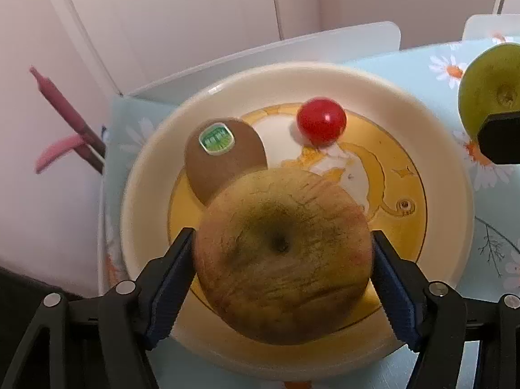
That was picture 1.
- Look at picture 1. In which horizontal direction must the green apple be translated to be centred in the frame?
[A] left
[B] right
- [A] left
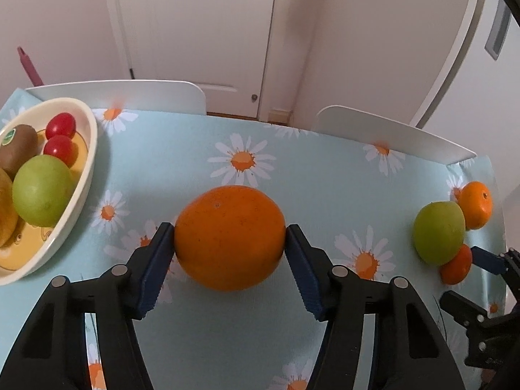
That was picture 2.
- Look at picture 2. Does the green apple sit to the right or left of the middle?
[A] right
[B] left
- [B] left
